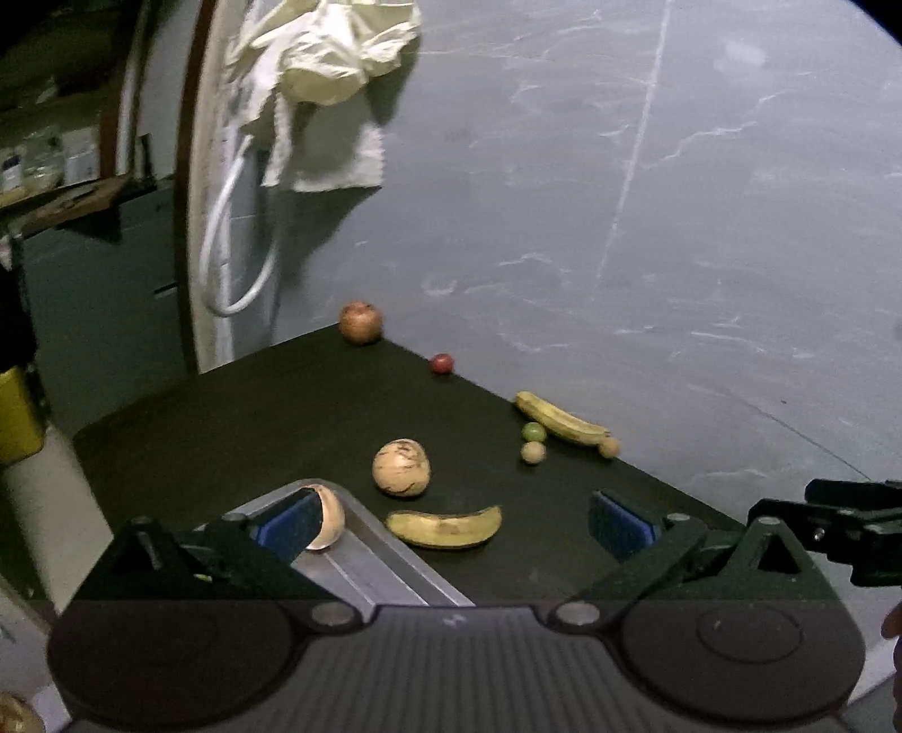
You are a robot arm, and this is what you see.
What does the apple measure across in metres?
0.066
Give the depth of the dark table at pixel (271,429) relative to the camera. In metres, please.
0.425
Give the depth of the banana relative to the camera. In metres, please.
0.335
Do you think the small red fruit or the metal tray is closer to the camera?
metal tray
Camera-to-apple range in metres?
0.590
